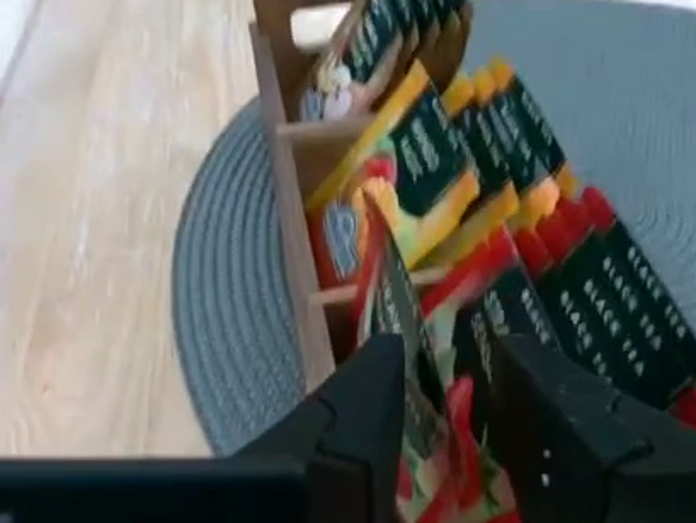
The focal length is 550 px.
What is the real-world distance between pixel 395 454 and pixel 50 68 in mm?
345

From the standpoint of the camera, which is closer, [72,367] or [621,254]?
[621,254]

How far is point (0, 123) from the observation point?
310 mm

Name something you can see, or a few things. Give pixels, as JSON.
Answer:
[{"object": "red sachet", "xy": [395, 326]}]

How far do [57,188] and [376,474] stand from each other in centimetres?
25.8

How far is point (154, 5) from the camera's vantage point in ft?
1.251

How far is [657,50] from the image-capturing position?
30.6cm

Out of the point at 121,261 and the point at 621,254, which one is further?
the point at 121,261

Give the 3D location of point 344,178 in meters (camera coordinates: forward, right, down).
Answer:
(0.205, -0.001, -0.030)

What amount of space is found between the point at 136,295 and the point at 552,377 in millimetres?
187

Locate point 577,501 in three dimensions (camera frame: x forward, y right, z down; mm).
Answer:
(67, 29, 30)

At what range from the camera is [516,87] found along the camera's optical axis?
0.573 ft

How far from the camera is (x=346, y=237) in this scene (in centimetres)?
19.2

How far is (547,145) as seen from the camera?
159mm

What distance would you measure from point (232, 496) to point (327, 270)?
0.156 m

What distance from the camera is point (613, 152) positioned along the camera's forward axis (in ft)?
0.842

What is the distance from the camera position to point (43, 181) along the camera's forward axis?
0.278 m
